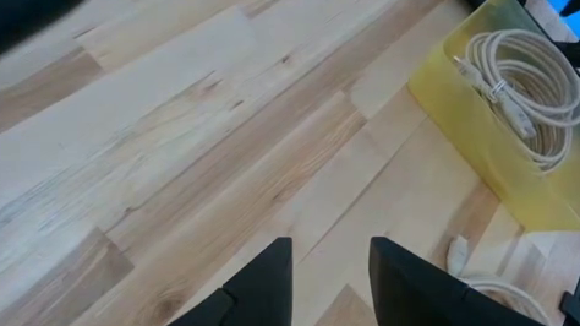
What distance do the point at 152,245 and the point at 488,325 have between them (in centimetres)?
27.2

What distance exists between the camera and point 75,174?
29.0 centimetres

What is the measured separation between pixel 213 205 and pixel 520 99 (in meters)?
0.338

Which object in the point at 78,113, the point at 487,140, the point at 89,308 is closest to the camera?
the point at 89,308

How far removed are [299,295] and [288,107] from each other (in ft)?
0.577

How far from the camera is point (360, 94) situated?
431mm

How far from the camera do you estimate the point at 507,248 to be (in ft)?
1.438

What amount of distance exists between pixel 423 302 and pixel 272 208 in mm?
276

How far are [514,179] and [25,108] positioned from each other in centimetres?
46.7

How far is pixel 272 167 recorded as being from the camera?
0.357 metres

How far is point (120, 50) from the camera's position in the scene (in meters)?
0.339

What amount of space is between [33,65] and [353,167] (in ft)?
0.923

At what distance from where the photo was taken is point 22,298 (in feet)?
0.823

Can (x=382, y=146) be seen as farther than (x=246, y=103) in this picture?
Yes

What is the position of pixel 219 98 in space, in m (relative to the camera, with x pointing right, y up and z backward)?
(-0.063, 0.057, -0.361)

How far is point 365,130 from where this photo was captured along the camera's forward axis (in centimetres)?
41.5

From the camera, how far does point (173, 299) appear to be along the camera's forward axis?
28.5 cm

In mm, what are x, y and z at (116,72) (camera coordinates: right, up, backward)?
(-142, 73, -331)

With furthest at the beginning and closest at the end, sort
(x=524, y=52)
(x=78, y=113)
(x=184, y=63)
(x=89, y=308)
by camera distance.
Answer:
(x=524, y=52) > (x=184, y=63) > (x=78, y=113) > (x=89, y=308)

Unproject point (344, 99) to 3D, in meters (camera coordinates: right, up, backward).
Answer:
(0.057, 0.065, -0.418)

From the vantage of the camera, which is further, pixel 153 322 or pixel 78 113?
pixel 78 113

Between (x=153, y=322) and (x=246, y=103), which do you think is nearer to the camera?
(x=153, y=322)

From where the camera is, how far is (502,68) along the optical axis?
1.586ft
